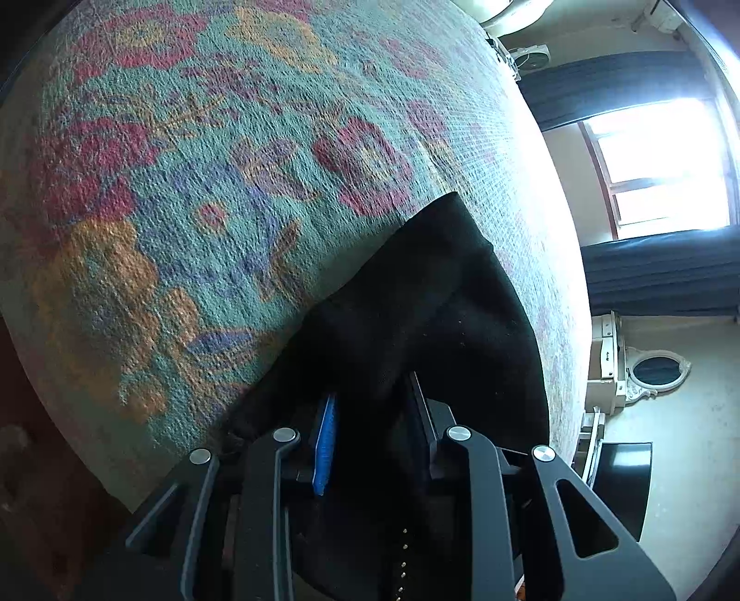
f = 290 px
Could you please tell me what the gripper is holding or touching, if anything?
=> The gripper is at a piece of black fabric and appears to be touching it.
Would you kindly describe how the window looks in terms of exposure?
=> Overexposed and very bright
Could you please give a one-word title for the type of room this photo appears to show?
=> Bedroom
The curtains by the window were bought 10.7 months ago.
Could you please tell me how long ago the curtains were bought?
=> The curtains were bought 10.7 months ago.
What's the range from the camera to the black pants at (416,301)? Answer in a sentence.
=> It's about 128 mm away.
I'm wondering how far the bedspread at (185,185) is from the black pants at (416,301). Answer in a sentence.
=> That's roughly 108 mm.
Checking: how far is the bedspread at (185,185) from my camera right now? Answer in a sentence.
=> That's 77 mm.
